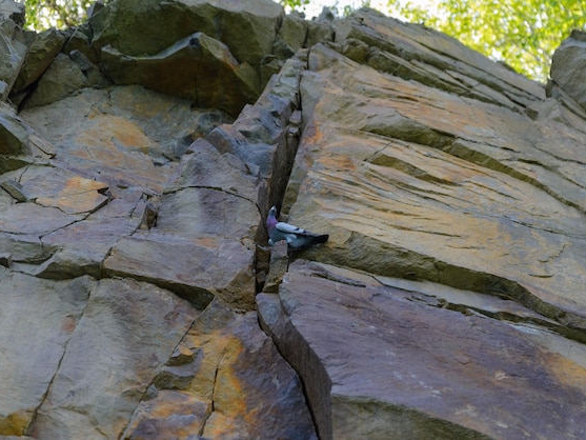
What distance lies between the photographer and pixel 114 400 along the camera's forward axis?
5088mm

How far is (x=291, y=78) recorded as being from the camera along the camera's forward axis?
10.8 meters

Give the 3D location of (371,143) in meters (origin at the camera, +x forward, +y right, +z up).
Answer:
(8.87, 1.08, 1.04)

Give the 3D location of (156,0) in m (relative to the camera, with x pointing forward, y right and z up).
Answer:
(11.41, -2.42, 3.87)

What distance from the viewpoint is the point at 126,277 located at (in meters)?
6.04

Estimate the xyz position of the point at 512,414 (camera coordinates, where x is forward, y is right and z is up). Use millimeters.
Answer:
(4583, 1546, -1365)

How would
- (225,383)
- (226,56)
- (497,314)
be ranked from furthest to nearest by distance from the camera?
(226,56) > (497,314) > (225,383)

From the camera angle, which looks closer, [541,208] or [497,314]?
[497,314]

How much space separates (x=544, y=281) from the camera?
705 cm

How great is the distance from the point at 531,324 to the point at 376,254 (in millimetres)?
1641

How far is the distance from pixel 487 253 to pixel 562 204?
2.32 m

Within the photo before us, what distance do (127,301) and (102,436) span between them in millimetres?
1319

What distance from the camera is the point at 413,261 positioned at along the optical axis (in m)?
6.72

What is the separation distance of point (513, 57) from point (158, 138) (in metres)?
18.6

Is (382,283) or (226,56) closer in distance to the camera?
(382,283)

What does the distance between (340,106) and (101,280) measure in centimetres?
509

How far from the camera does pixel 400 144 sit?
359 inches

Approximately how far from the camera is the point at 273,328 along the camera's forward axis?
5.58m

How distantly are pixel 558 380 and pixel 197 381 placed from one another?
2.95 meters

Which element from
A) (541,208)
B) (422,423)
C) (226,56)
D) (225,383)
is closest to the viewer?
(422,423)

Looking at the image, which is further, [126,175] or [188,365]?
[126,175]

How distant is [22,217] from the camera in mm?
6692

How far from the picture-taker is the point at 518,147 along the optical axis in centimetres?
994
